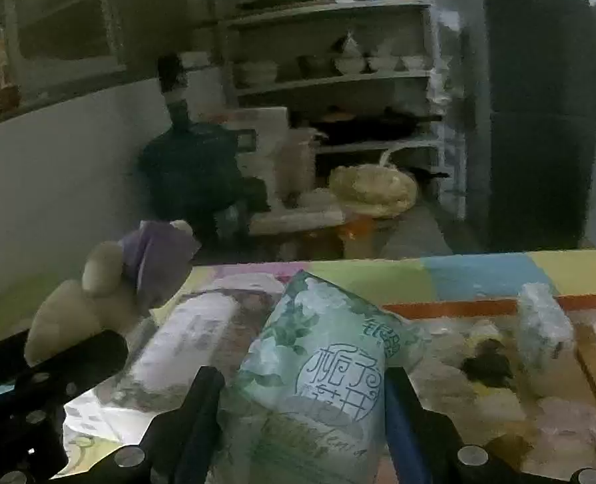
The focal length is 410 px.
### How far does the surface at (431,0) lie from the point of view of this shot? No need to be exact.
About 1.56 metres from the camera.

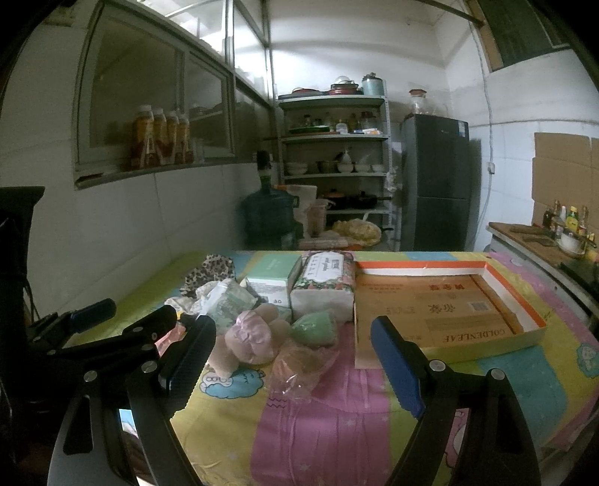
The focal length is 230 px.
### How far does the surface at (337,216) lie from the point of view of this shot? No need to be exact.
About 2.12 metres from the camera.

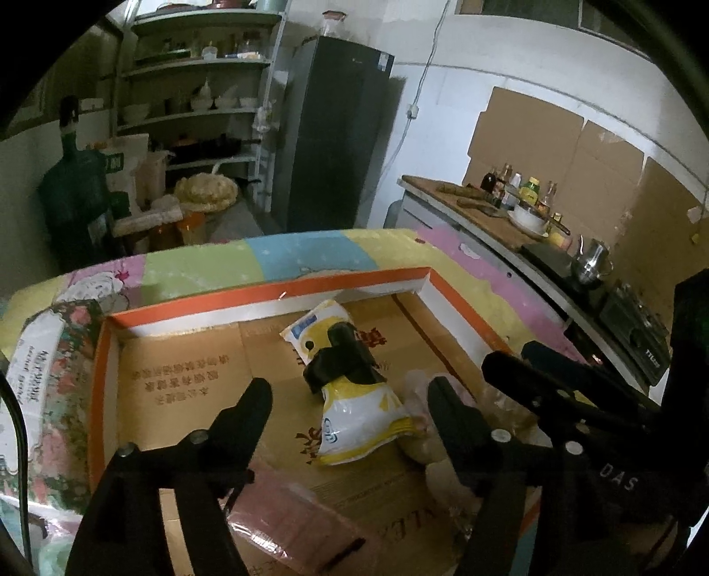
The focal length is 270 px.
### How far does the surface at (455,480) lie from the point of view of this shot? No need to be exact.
About 0.11 metres from the camera.

